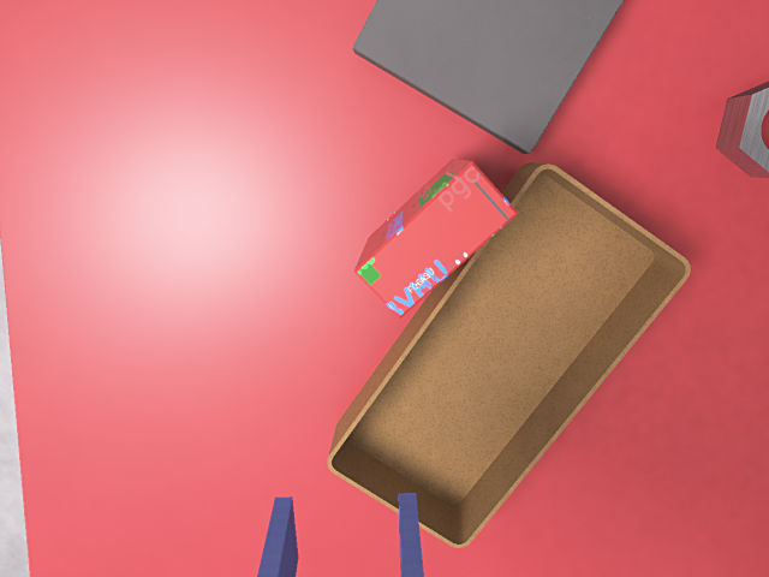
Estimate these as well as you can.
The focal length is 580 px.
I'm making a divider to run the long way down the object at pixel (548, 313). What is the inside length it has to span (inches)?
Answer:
6
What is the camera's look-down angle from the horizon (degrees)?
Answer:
77
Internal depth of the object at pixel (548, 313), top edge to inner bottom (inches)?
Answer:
1
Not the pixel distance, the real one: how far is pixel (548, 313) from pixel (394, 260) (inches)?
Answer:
4
